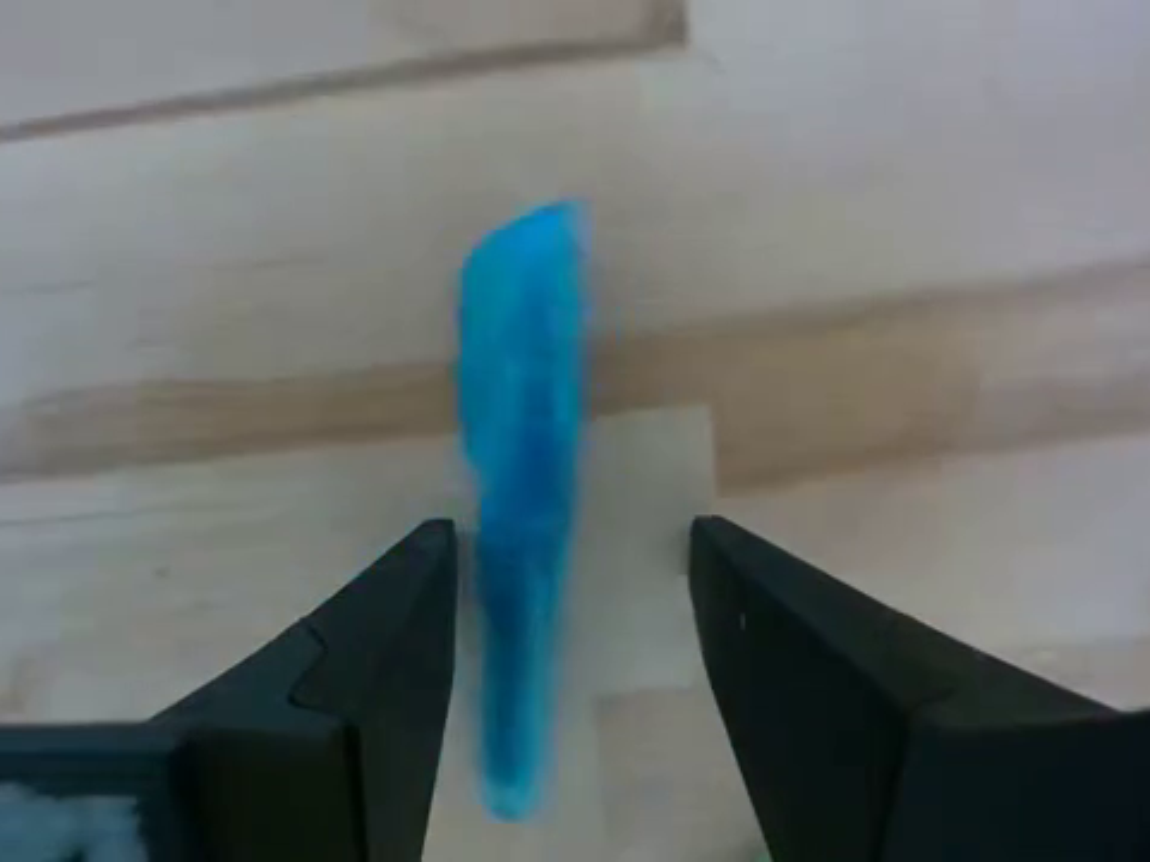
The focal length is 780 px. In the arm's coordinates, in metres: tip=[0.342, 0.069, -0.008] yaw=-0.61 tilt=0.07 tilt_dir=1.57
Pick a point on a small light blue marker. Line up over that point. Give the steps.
Small light blue marker: at (521, 489)
Spot straight below the gripper: (590, 554)
Offset right in the image: about -0.010 m
Offset up in the image: about 0.010 m
Image right, in the arm's axes = (cos(yaw), sin(yaw)) = (cos(-0.61), sin(-0.61)) = (0.820, -0.573)
Image up, in the arm's axes = (-sin(yaw), cos(yaw)) = (0.573, 0.820)
Move = offset right * image right + offset up * image up = -0.010 * (0.820, -0.573) + 0.010 * (0.573, 0.820) = (-0.002, 0.014) m
New position = tip + move = (0.342, 0.069) + (-0.002, 0.014) = (0.340, 0.083) m
Distance to move = sqrt((-0.002)^2 + 0.014^2) = 0.014 m
Lined up before moving (within 0.02 m)? 0.014 < 0.02, so yes
